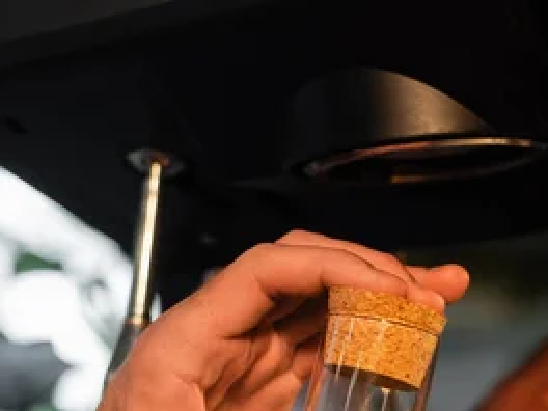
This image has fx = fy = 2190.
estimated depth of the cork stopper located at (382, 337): 724 millimetres.
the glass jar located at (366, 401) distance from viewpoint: 737 millimetres.
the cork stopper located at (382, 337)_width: 36 millimetres.
